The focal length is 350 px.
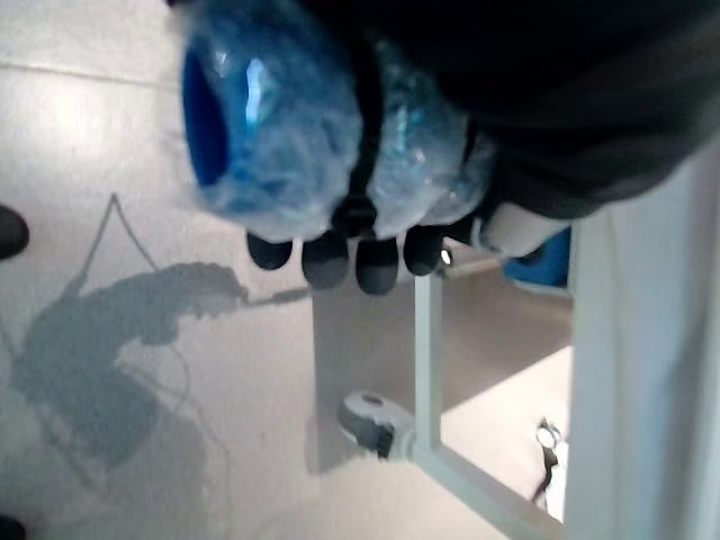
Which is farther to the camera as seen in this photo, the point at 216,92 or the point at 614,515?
the point at 614,515

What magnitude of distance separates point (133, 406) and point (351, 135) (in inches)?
21.79

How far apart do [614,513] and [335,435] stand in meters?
0.546

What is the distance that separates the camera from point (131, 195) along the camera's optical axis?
0.448 metres

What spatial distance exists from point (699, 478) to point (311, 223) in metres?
0.243

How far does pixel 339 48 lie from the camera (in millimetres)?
68

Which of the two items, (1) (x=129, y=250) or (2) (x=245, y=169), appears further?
(1) (x=129, y=250)

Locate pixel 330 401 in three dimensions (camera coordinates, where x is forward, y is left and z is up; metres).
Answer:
(0.680, 0.072, -0.212)

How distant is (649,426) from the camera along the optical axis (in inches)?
7.78

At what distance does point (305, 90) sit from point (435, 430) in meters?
0.591

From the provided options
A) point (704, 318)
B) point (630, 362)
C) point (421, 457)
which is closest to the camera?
point (704, 318)

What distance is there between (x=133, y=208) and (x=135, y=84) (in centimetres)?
15.4

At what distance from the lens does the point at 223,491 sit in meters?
0.581

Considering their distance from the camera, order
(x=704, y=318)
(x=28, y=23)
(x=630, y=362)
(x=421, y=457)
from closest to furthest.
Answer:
(x=704, y=318) < (x=630, y=362) < (x=28, y=23) < (x=421, y=457)

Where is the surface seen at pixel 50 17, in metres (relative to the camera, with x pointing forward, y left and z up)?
(0.385, 0.357, 0.309)

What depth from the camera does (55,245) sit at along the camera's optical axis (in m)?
0.411

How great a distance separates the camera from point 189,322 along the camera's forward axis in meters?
0.509

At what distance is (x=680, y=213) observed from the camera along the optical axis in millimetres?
179

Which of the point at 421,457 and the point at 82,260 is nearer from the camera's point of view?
the point at 82,260

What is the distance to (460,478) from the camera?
51.3cm

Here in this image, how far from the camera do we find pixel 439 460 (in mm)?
552

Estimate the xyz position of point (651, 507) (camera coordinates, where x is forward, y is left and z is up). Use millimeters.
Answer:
(201, -164, -125)

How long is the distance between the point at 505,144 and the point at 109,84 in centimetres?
53.8
